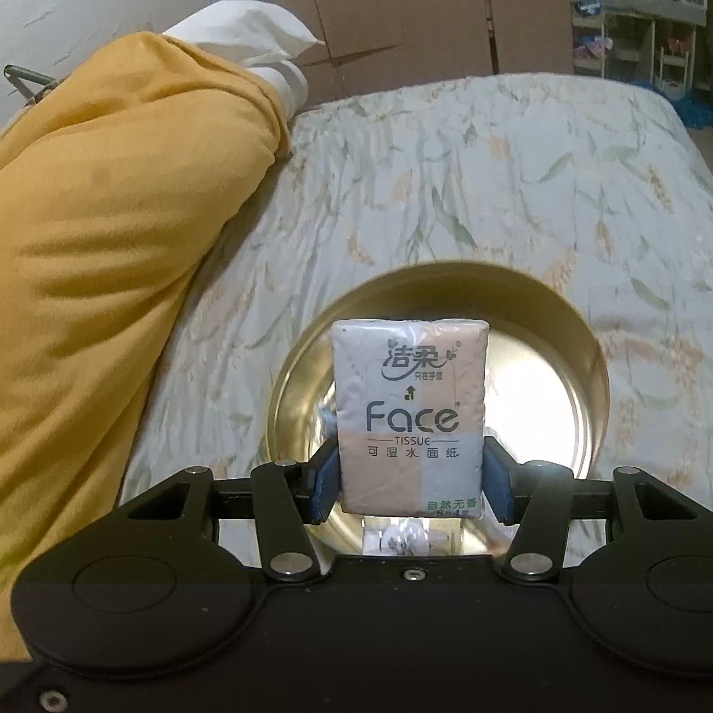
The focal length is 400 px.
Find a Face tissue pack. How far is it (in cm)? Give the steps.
Pixel: (411, 382)
Edge pixels: (409, 321), (409, 516)
Span in the image = 516 - 321 = 195 px
Real span ≈ 6.4 cm
Depth = focal length * real span / span in the image = 400 * 6.4 / 195 = 13.1 cm
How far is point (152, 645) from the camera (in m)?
0.035
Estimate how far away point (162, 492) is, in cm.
7.8
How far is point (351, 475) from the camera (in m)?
0.126
